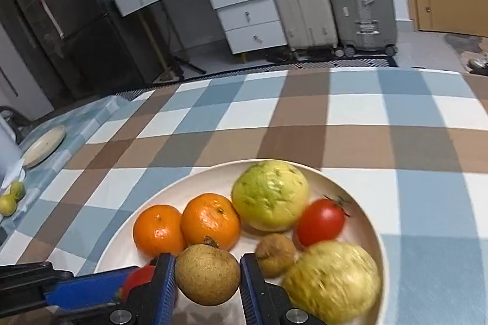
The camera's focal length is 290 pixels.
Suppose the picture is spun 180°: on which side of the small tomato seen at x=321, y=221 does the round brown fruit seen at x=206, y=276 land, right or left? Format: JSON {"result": "right"}
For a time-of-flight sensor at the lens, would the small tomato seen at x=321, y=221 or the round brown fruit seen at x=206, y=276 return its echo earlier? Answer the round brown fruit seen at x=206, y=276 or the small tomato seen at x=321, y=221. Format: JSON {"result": "the round brown fruit"}
